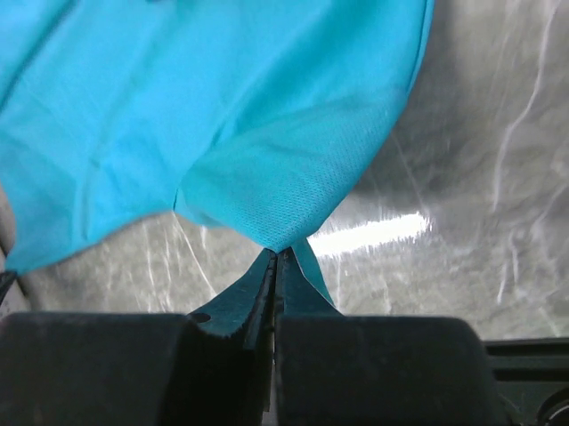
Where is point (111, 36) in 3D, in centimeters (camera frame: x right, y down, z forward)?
(-14.4, -14.8, 29.2)

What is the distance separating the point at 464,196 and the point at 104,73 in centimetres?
30.6

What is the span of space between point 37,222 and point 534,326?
0.520 meters

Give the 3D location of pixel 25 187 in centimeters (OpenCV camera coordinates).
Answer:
(-32.6, -3.2, 44.1)

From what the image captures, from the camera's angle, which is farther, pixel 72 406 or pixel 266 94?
pixel 266 94

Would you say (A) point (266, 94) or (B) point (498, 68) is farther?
(A) point (266, 94)

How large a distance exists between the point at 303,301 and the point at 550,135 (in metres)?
0.160

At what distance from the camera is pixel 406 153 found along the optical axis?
20.3 centimetres

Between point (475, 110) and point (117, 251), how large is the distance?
356 millimetres

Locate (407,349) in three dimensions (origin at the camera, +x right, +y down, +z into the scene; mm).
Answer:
(11, 12, 31)

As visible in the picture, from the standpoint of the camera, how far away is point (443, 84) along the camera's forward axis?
0.602 feet

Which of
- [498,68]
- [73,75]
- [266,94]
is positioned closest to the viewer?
[498,68]

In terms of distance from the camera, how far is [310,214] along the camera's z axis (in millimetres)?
151

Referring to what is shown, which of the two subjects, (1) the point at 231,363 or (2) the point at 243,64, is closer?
(1) the point at 231,363

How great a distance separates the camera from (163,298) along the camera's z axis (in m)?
0.361

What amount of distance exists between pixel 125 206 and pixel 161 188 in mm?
56

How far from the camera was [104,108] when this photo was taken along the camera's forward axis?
322 millimetres

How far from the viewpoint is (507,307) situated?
0.645 feet

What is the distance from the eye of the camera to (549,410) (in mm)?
182

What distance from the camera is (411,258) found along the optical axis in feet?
0.715

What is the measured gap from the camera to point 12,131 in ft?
1.379

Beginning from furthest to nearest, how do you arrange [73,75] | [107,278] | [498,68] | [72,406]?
[107,278]
[73,75]
[498,68]
[72,406]

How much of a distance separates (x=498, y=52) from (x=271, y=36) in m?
0.130
